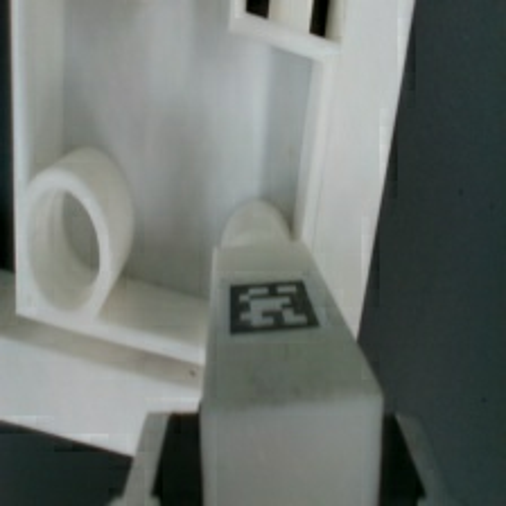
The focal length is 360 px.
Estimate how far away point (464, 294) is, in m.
0.16
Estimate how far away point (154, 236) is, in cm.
15.0
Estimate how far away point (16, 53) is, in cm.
11.2
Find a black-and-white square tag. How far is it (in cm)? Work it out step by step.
Location: (281, 303)
Opposite edges: (232, 309), (310, 303)
Size in the image = √((310 - 232)² + (309 - 303)²) = 78 px
Actual size ≈ 1.9 cm
Depth = focal length · actual size / size in the image = 360 · 1.9 / 78 = 8.8 cm
